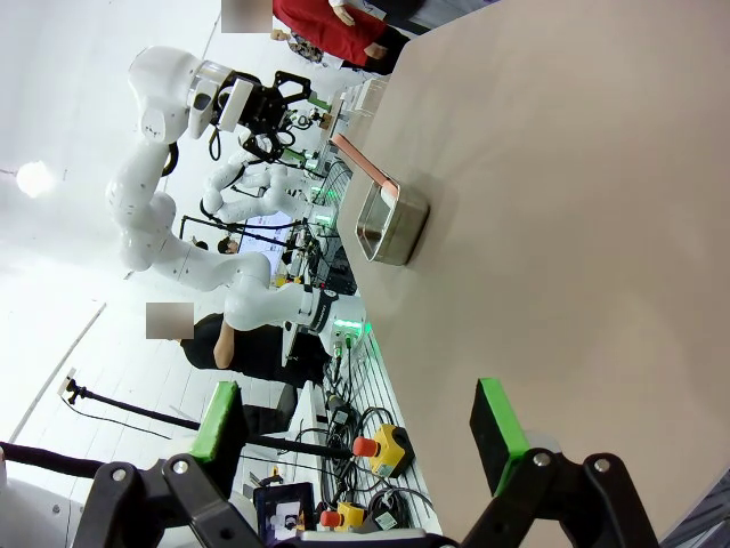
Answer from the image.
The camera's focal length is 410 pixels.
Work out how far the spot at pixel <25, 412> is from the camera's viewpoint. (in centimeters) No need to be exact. 226 centimeters
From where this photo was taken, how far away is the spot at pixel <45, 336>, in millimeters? 3005 millimeters
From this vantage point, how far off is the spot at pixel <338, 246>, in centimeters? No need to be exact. 218 centimeters
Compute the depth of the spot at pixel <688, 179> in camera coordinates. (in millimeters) 207 millimeters
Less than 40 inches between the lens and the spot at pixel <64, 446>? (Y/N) N
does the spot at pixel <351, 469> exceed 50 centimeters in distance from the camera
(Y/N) Y
